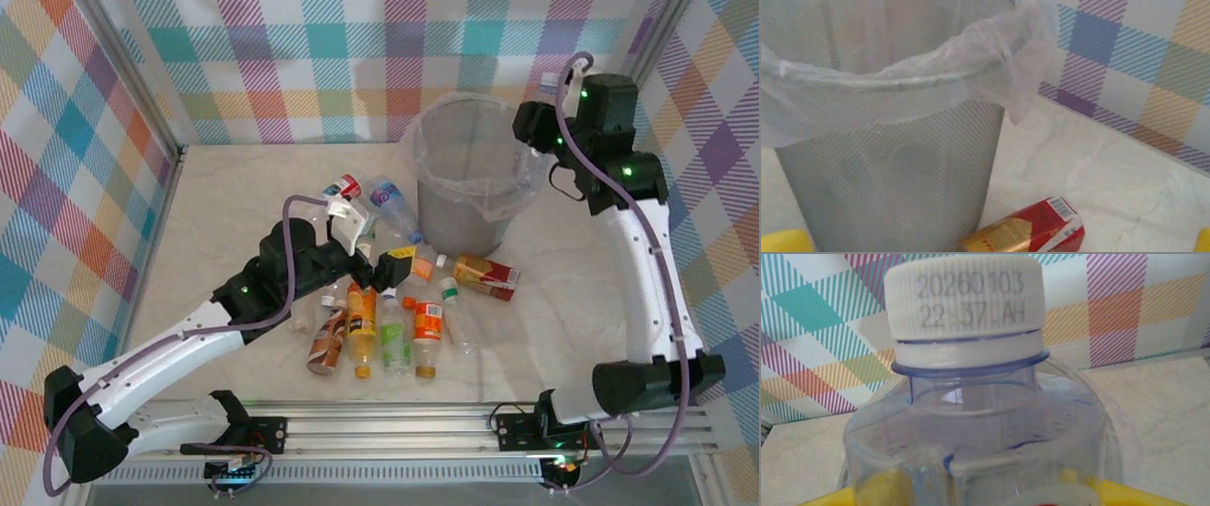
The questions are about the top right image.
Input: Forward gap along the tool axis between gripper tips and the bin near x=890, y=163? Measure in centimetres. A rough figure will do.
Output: It's 19 centimetres.
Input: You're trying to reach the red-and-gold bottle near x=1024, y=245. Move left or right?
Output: I'm going with right.
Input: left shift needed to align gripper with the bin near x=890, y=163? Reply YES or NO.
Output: YES
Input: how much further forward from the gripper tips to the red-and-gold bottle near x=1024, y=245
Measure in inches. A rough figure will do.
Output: Roughly 9 inches ahead of the tips.
